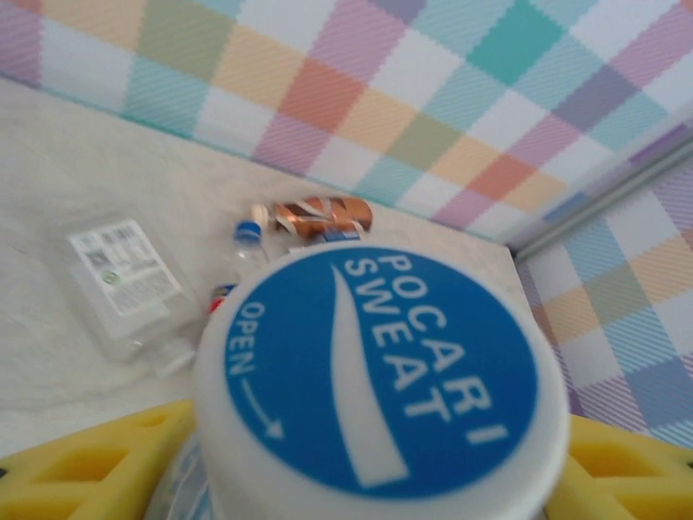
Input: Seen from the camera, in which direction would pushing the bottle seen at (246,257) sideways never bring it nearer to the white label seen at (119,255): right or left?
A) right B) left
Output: A
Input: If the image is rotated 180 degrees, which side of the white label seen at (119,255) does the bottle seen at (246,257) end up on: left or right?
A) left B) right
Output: A
